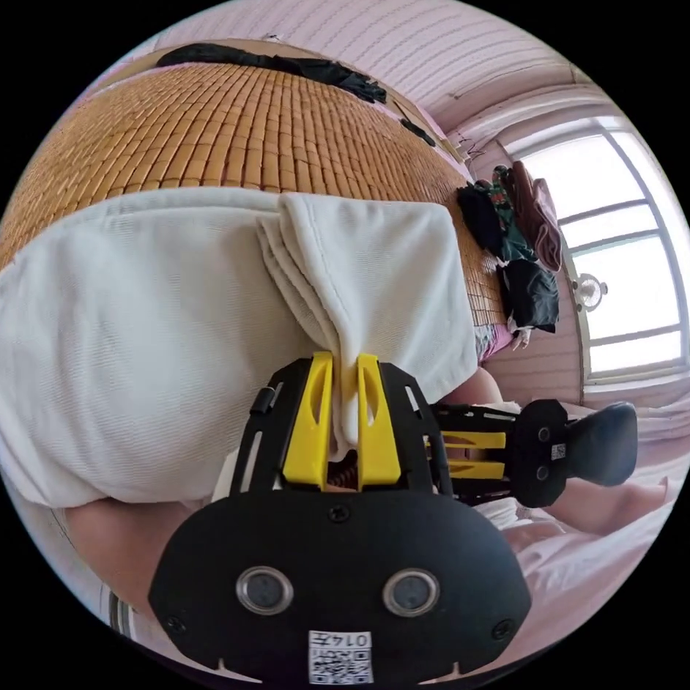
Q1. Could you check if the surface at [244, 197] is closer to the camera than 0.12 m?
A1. no

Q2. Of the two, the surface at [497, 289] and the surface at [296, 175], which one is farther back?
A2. surface at [497, 289]

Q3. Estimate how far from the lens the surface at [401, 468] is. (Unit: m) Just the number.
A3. 0.062

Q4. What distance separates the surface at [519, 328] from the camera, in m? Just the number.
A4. 0.697

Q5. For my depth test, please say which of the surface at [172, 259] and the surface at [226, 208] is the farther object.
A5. surface at [226, 208]

